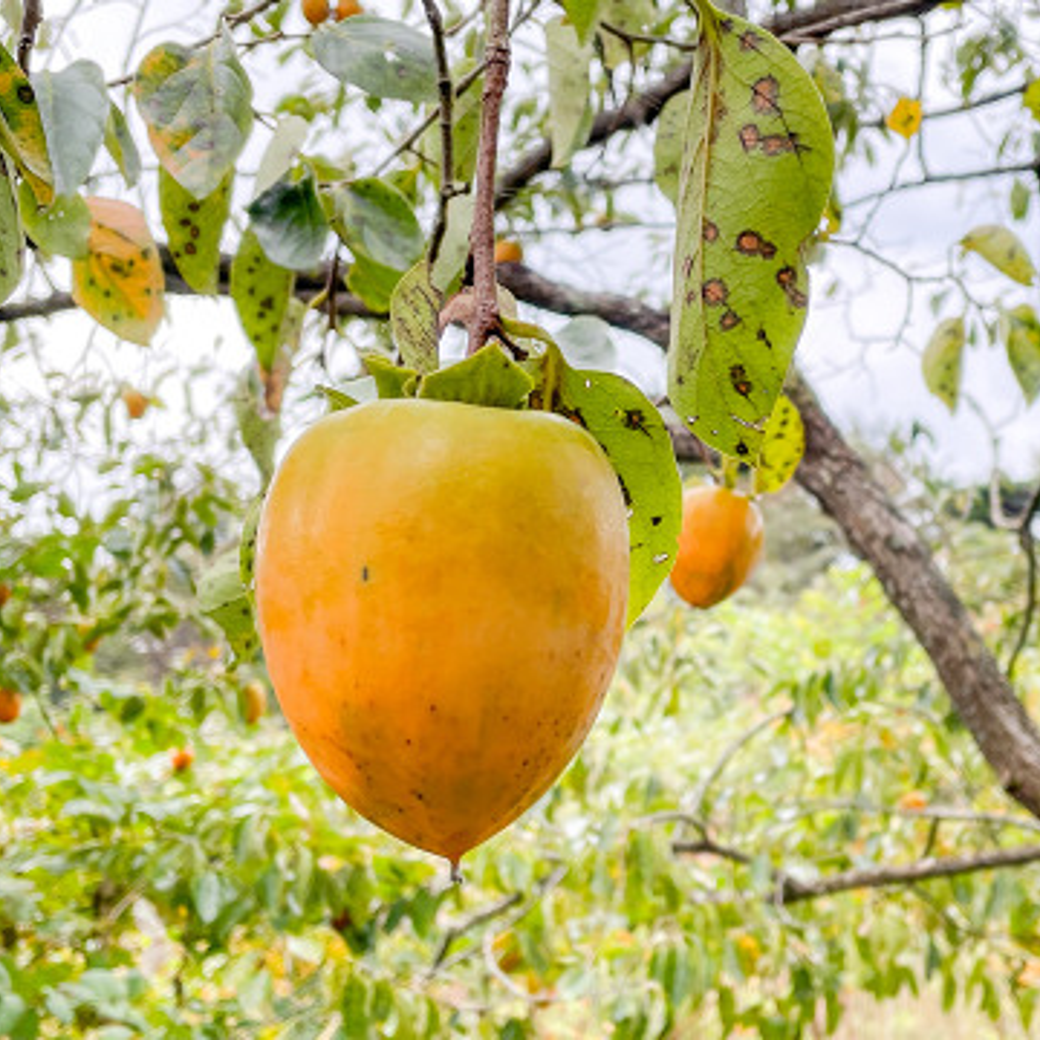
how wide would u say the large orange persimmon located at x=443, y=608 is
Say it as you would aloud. seven centimetres
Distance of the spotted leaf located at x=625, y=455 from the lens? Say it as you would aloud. thirty-six centimetres
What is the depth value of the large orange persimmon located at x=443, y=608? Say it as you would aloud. twenty-nine centimetres
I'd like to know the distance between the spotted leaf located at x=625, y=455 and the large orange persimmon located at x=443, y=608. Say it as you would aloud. eight centimetres
